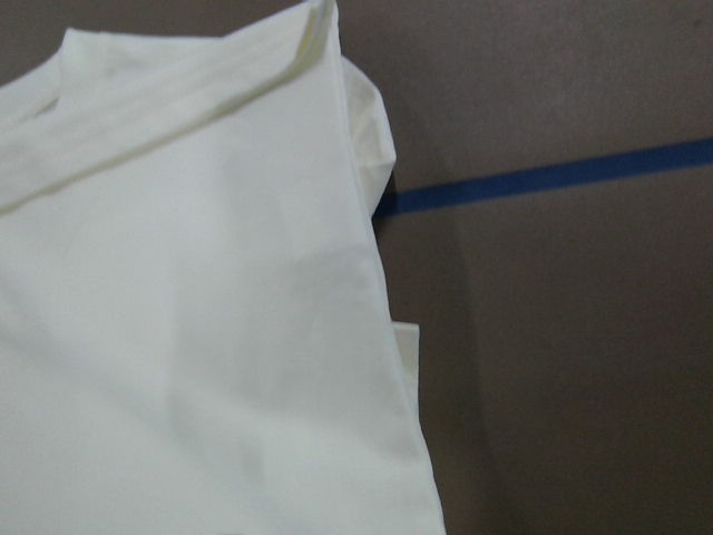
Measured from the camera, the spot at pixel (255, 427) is 21.3 cm away.
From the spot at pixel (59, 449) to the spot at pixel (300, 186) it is 16.2 cm.
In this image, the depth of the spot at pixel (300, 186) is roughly 22.3 cm.
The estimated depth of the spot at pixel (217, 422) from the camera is 21.7 cm.
